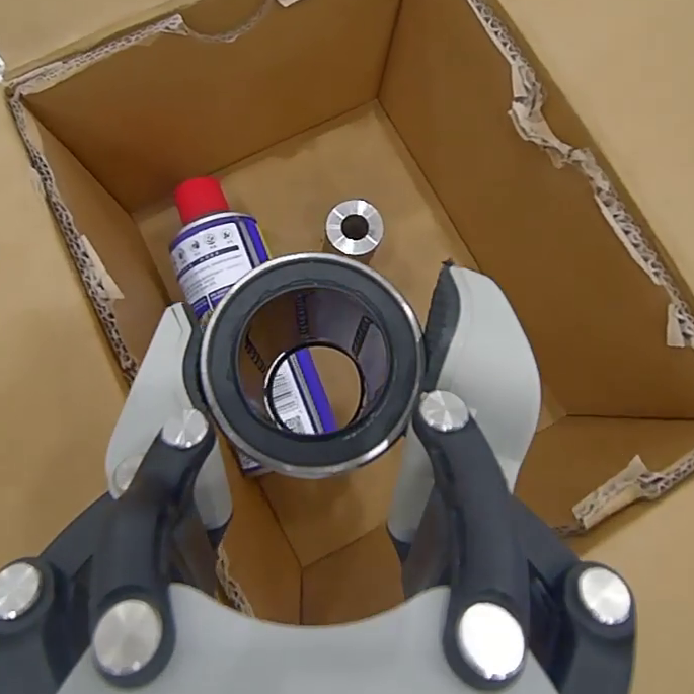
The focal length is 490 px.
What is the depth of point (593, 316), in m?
0.27
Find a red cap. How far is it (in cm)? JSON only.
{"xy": [201, 197], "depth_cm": 31.9}
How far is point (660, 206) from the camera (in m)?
0.21
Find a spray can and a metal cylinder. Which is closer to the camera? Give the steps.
Spray can: at (219, 245), depth: about 29.7 cm
Metal cylinder: at (354, 226), depth: about 32.7 cm
Compare the depths: 29.7 < 32.7
Closer: spray can
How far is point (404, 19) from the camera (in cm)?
30.5
